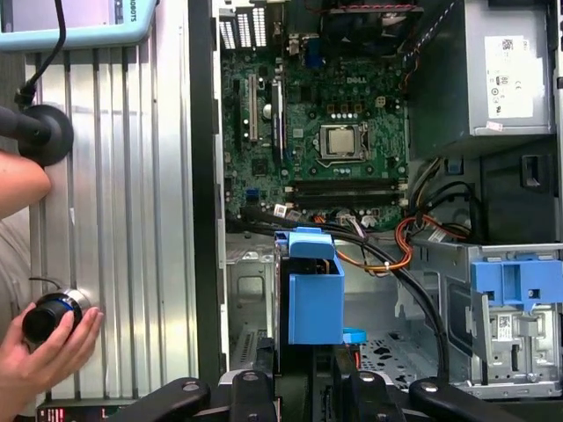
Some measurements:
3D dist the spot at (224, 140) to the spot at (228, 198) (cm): 7.8
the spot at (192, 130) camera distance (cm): 30.5
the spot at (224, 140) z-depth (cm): 45.8
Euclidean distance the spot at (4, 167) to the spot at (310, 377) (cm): 44.6
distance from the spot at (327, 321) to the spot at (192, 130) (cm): 23.2
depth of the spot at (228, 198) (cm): 45.0
